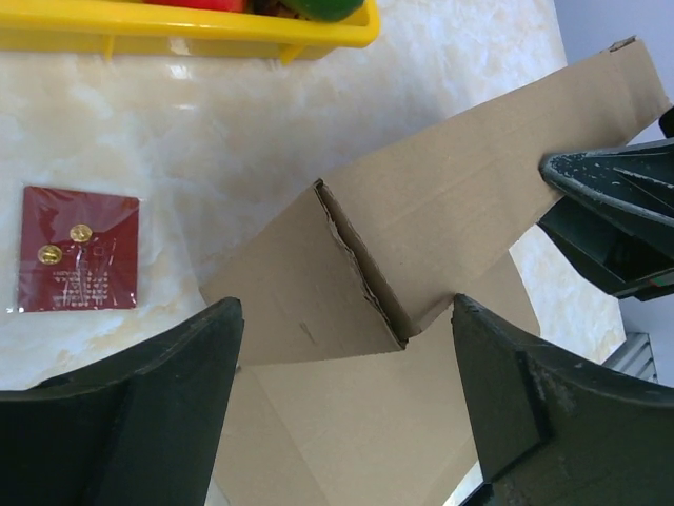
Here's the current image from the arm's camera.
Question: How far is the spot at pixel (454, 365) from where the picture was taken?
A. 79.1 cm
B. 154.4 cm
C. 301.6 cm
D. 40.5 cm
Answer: D. 40.5 cm

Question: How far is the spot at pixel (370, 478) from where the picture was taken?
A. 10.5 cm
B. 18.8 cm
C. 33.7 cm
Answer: C. 33.7 cm

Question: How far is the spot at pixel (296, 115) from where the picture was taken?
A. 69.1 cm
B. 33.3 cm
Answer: B. 33.3 cm

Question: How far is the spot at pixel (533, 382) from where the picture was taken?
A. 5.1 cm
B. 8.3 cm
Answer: B. 8.3 cm

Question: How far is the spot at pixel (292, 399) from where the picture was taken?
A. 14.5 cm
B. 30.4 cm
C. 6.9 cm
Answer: B. 30.4 cm

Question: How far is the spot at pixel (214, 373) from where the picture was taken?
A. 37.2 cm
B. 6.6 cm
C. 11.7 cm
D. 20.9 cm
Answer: C. 11.7 cm

